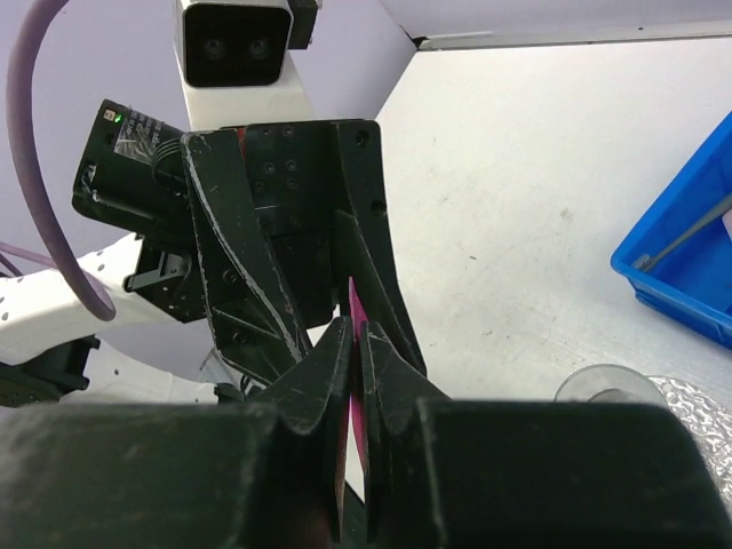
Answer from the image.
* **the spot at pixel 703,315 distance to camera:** 346mm.
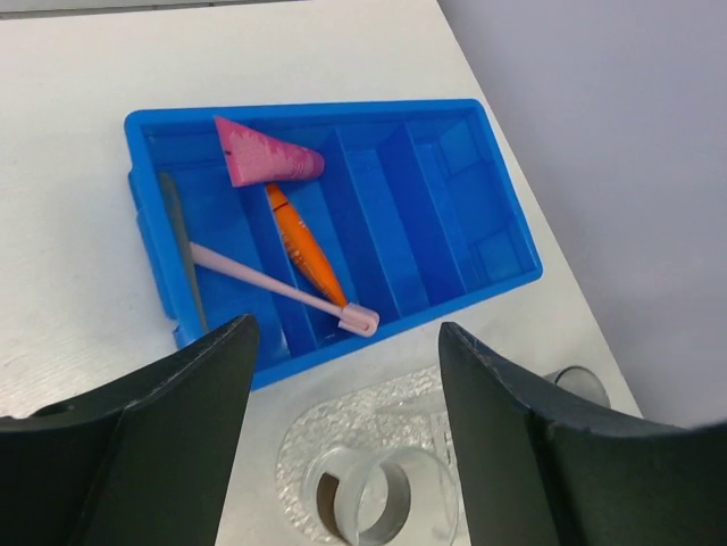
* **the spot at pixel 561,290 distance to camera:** 595mm.
